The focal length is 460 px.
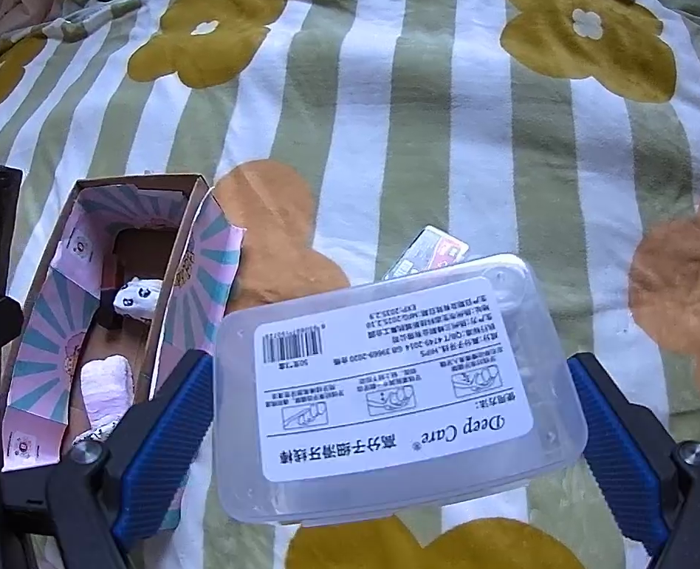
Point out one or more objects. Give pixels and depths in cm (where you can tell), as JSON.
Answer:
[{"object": "cardboard box", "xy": [46, 321], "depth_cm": 38.6}, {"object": "clear plastic floss-pick box", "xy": [393, 387]}]

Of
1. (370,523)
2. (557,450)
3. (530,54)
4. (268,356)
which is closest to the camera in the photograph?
(557,450)

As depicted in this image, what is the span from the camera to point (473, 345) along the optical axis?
10.1 centimetres

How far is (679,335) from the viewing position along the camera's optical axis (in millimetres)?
355

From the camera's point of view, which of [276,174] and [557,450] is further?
[276,174]

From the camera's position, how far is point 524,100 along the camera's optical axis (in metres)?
0.446

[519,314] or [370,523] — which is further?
[370,523]

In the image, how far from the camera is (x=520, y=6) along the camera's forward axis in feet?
1.634

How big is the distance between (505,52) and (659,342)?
1.228 ft

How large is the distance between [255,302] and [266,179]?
0.482 feet

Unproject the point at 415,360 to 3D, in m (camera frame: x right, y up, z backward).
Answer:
(0.015, -0.018, -0.102)

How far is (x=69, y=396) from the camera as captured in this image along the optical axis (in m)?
0.422

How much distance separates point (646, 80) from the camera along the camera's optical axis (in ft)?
1.406

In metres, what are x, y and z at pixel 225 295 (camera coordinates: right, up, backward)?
(-0.123, -0.012, -0.436)

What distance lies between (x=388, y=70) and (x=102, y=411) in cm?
48.7

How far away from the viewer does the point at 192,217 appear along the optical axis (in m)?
0.382

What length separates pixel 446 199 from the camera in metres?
0.458

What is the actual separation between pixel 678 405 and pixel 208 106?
24.97 inches
